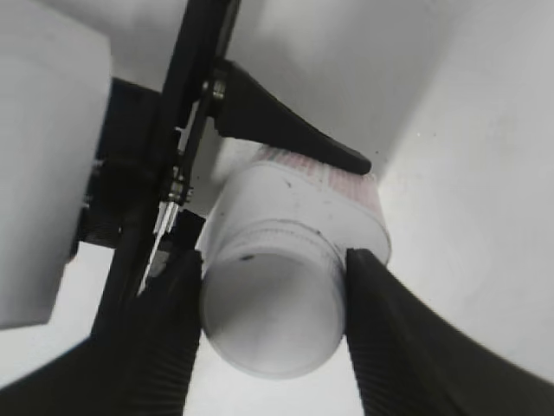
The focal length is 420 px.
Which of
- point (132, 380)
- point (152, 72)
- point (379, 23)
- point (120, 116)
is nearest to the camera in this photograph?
point (132, 380)

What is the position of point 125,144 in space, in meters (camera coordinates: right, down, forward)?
(-0.047, -0.015, 0.132)

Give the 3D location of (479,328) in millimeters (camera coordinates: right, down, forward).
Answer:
(105, 72, 226)

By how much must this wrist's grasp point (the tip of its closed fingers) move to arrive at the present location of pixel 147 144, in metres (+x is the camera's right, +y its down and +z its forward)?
(-0.041, -0.041, 0.015)

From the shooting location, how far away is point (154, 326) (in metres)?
0.081

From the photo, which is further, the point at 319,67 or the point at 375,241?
the point at 319,67

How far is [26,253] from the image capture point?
8.2 cm

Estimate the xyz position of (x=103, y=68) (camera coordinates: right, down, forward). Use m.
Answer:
(-0.033, -0.023, 0.080)

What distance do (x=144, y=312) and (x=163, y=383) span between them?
14 millimetres

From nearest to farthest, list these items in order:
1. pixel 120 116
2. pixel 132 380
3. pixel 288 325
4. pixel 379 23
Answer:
pixel 132 380, pixel 288 325, pixel 120 116, pixel 379 23

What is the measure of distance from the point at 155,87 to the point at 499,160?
0.173 meters

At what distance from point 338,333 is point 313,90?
0.131m

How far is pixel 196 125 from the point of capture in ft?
0.503

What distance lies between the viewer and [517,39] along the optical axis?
18.4cm

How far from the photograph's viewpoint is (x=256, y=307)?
0.334ft

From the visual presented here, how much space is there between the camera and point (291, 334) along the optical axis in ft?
0.342

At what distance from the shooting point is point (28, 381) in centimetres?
6.4

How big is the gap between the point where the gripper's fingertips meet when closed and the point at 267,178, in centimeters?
2.9

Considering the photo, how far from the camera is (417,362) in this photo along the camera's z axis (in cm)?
6.9

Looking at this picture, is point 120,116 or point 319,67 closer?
point 120,116

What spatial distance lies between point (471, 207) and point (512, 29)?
0.081m

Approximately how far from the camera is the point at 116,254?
155 millimetres

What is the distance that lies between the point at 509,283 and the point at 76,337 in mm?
253

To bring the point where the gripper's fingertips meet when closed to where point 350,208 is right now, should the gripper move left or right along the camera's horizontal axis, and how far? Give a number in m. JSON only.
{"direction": "right", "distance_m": 0.021}

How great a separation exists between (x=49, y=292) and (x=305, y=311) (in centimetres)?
5.6

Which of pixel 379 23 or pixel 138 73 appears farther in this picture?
pixel 138 73

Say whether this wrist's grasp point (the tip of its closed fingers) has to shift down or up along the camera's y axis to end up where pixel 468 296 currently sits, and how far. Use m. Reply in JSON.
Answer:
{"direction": "down", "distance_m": 0.029}
